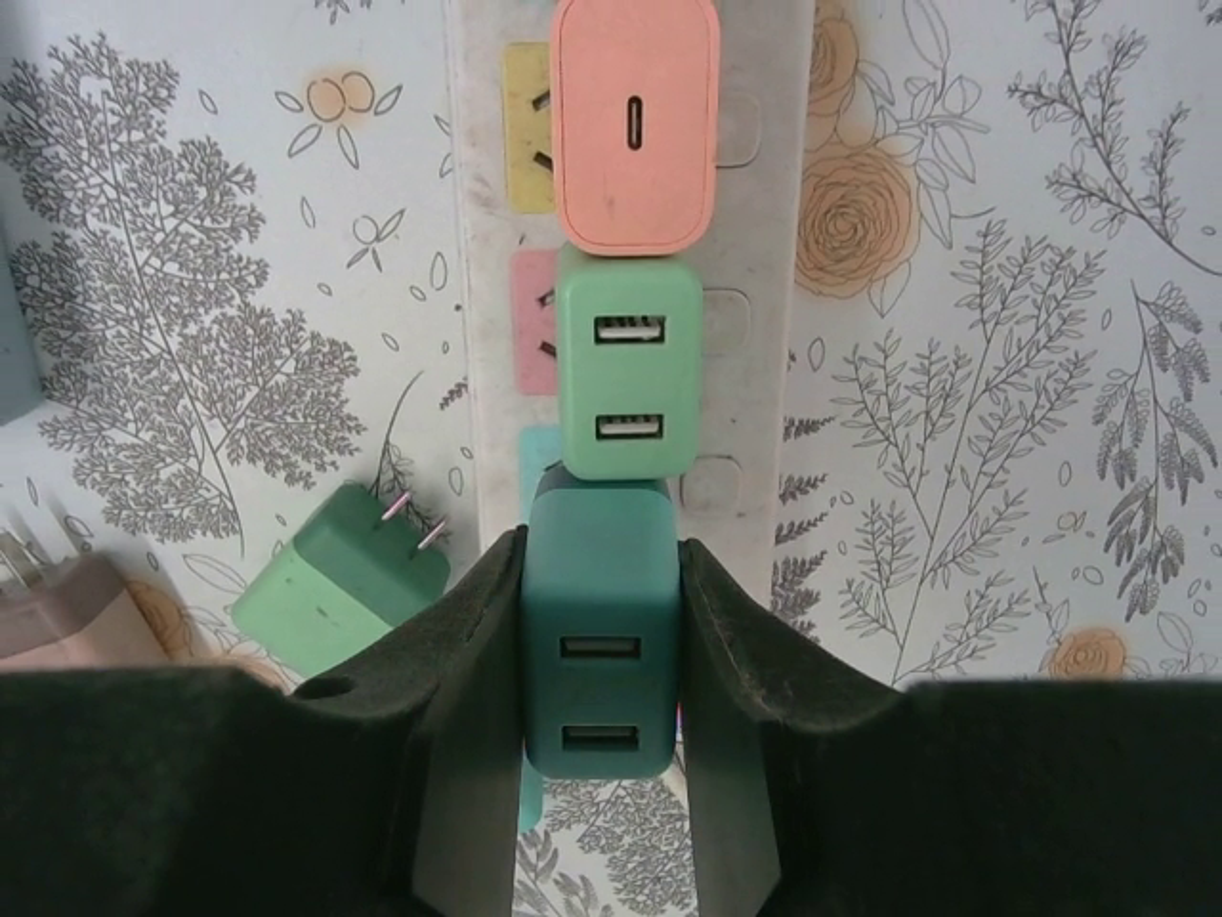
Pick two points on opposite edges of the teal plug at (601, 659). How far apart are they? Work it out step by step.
Physical size ≈ 5.1 cm
Opposite edges: (601, 482), (601, 778)
Size in pixels = 778 − 482 = 296 px
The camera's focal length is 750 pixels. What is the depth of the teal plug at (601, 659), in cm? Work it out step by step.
Depth = focal length × physical size ÷ size in pixels = 750 × 5.1 ÷ 296 = 12.9 cm
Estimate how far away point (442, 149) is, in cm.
18.9
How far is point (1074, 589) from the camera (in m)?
0.244
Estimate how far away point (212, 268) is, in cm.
19.6
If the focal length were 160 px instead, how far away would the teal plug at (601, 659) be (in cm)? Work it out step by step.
Depth = focal length × physical size ÷ size in pixels = 160 × 5.1 ÷ 296 = 2.8 cm
